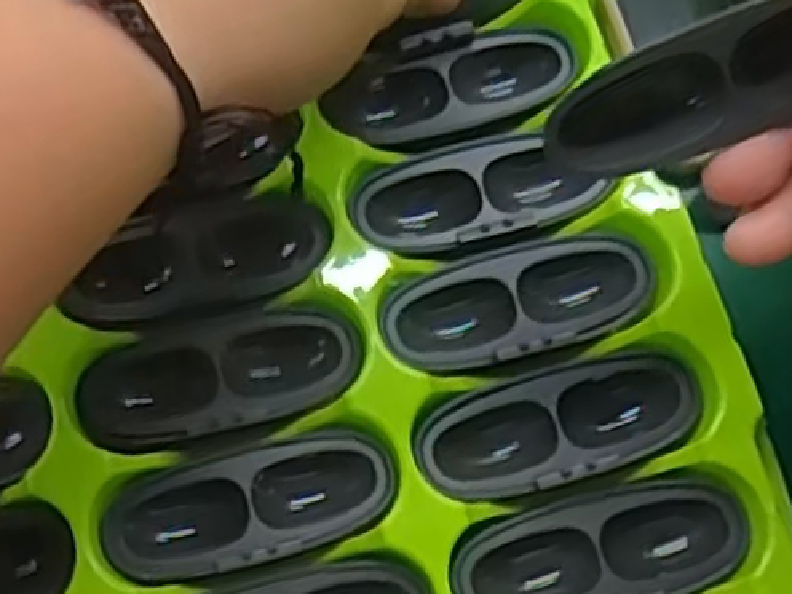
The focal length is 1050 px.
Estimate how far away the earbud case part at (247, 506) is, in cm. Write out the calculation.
Edge pixels: (102, 545), (394, 473)
Real size ≈ 7.0 cm
Size in pixels = √((394 - 102)² + (545 - 473)²) = 301 px
Depth = focal length × real size / size in pixels = 1050 × 7.0 / 301 = 24.4 cm
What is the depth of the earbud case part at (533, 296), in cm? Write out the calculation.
Edge pixels: (383, 337), (650, 267)
Real size ≈ 6.7 cm
Size in pixels = √((650 - 383)² + (337 - 267)²) = 276 px
Depth = focal length × real size / size in pixels = 1050 × 6.7 / 276 = 25.5 cm
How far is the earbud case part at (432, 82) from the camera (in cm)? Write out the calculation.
Edge pixels: (324, 118), (572, 56)
Real size ≈ 6.7 cm
Size in pixels = √((572 - 324)² + (118 - 56)²) = 256 px
Depth = focal length × real size / size in pixels = 1050 × 6.7 / 256 = 27.5 cm
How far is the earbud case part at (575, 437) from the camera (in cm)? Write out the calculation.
Edge pixels: (420, 468), (696, 386)
Real size ≈ 6.8 cm
Size in pixels = √((696 - 420)² + (468 - 386)²) = 288 px
Depth = focal length × real size / size in pixels = 1050 × 6.8 / 288 = 24.8 cm
